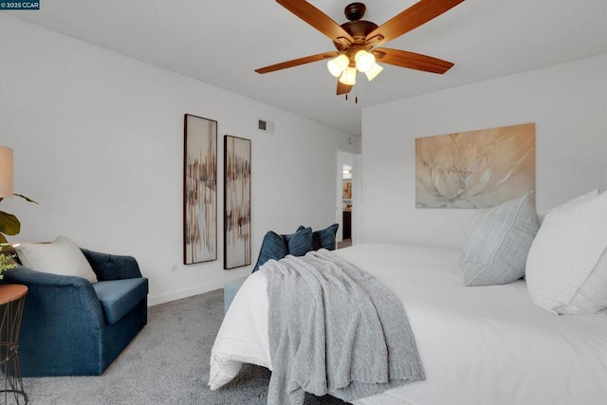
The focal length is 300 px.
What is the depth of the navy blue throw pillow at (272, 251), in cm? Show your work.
Opposite edges: (269, 230), (255, 271)
Actual size ≈ 31.4 cm
Size in the image = sqrt((269 - 255)^2 + (271 - 230)^2) = 43 px
Distance from the camera = focal length * actual size / size in the image = 300 * 31.4 / 43 = 219.1 cm
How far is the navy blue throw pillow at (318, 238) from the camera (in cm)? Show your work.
Opposite edges: (296, 231), (338, 228)
Actual size ≈ 37.9 cm
Size in the image = sqrt((338 - 296)^2 + (231 - 228)^2) = 42 px
Distance from the camera = focal length * actual size / size in the image = 300 * 37.9 / 42 = 270.7 cm
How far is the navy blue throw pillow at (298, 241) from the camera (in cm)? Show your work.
Opposite edges: (301, 227), (301, 256)
Actual size ≈ 22.4 cm
Size in the image = 256 - 227 = 29 px
Distance from the camera = focal length * actual size / size in the image = 300 * 22.4 / 29 = 231.7 cm
